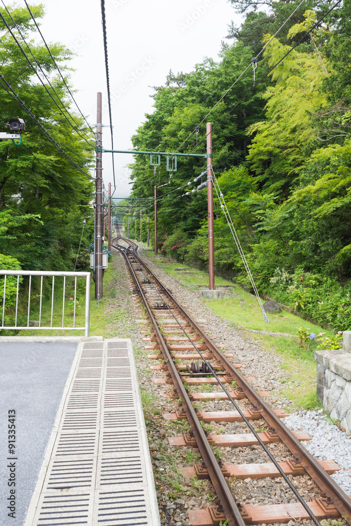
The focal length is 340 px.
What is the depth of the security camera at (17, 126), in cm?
693.4
